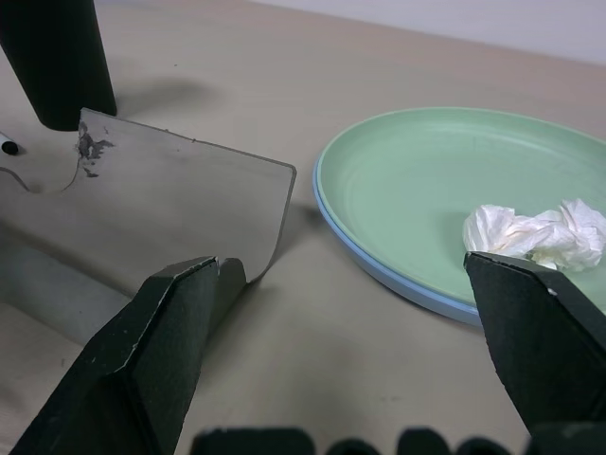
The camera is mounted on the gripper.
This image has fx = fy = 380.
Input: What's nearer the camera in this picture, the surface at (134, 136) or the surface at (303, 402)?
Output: That would be the surface at (303, 402).
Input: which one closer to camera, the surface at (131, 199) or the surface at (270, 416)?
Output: the surface at (270, 416)
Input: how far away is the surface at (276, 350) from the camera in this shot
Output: Depth: 154 millimetres.
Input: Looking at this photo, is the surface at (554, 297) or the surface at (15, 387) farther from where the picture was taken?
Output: The surface at (15, 387), it's more distant.
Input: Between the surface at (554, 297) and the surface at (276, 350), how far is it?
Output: Roughly 109 millimetres in a straight line.
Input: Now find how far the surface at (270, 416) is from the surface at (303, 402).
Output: About 13 millimetres, straight-line.
